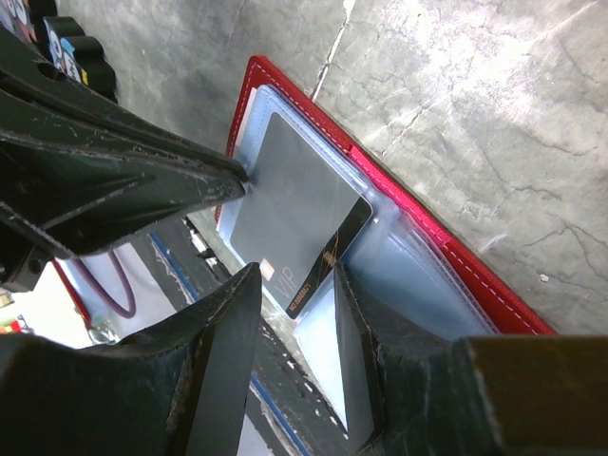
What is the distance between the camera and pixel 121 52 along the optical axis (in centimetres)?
23.4

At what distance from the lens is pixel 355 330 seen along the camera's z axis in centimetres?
8.5

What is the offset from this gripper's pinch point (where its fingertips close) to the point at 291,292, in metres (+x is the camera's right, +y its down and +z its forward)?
(-0.004, 0.012, 0.022)

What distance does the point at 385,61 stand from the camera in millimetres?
109

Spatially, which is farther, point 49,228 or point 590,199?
point 49,228

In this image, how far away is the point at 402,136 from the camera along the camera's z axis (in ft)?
0.375

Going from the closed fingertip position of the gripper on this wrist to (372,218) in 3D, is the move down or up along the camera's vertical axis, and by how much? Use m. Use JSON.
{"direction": "up", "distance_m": 0.021}

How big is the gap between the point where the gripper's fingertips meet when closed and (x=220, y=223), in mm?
66

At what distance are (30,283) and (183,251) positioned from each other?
4.96 inches

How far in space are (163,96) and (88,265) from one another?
497 mm

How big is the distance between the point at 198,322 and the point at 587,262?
0.095 metres

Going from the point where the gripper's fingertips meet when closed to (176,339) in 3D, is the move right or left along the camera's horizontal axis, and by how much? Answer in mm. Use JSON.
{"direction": "left", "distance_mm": 22}

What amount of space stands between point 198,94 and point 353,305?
0.142 meters

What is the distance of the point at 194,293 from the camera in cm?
28.9

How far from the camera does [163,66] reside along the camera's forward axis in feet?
0.662

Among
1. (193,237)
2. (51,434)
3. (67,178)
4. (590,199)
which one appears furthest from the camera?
(193,237)

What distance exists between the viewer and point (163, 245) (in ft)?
0.986

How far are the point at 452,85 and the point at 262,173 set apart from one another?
8.5cm

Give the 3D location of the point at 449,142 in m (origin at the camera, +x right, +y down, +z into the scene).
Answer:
(0.039, -0.024, 0.104)

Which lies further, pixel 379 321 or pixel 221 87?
pixel 221 87

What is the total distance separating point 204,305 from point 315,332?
0.275 feet

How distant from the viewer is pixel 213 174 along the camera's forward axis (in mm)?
151

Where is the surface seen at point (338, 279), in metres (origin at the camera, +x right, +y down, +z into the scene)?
(0.010, 0.019, 0.130)

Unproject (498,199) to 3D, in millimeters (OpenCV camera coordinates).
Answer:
(51, -7, 101)

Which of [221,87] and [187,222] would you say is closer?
[221,87]

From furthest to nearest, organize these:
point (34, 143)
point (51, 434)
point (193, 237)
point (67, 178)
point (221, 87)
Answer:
point (193, 237), point (221, 87), point (67, 178), point (34, 143), point (51, 434)

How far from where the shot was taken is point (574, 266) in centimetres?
9.3
